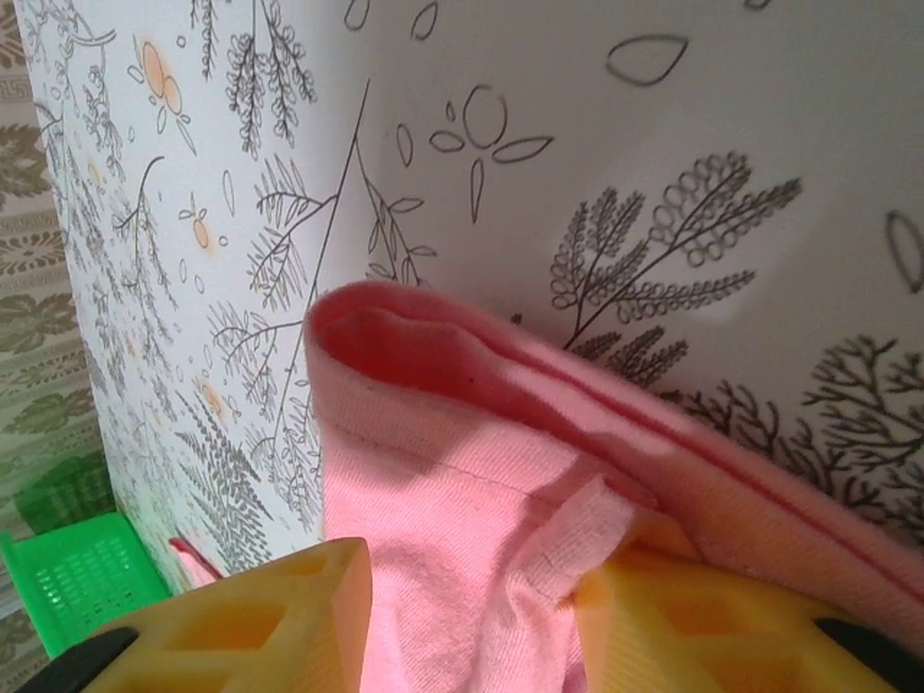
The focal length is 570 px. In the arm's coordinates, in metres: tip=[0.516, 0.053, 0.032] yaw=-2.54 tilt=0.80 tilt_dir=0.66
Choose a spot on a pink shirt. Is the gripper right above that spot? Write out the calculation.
Pink shirt: pixel (433, 435)
Where the gripper would land: (487, 549)
Offset right in the image: about -0.009 m
Offset up in the image: about 0.020 m
Image right, in the arm's axes = (cos(yaw), sin(yaw)) = (cos(-2.54), sin(-2.54)) = (-0.824, -0.566)
Image up, in the arm's axes = (-sin(yaw), cos(yaw)) = (0.566, -0.824)
Move = offset right * image right + offset up * image up = -0.009 * (-0.824, -0.566) + 0.020 * (0.566, -0.824) = (0.019, -0.011) m
Goal = tip + move = (0.516, 0.053) + (0.019, -0.011) = (0.535, 0.042) m
Length of the move = sqrt(0.019^2 + (-0.011)^2) = 0.022 m
Lined up (within 0.02 m)? 0.022 >= 0.02, so no
